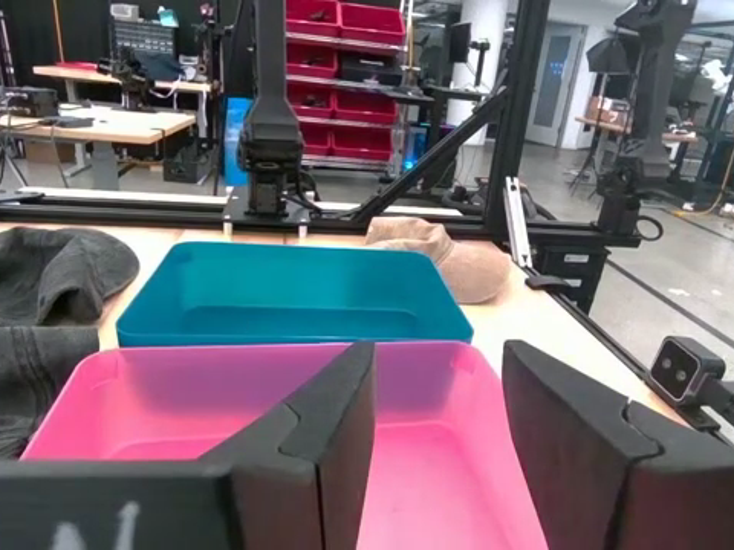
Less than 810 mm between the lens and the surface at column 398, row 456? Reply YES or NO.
YES
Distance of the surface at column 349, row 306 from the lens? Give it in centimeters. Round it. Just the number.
55
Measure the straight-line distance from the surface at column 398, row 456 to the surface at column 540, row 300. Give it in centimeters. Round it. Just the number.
35
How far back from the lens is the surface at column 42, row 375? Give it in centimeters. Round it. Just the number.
35
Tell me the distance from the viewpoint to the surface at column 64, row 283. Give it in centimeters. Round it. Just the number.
47
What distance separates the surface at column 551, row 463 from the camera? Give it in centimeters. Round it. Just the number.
8
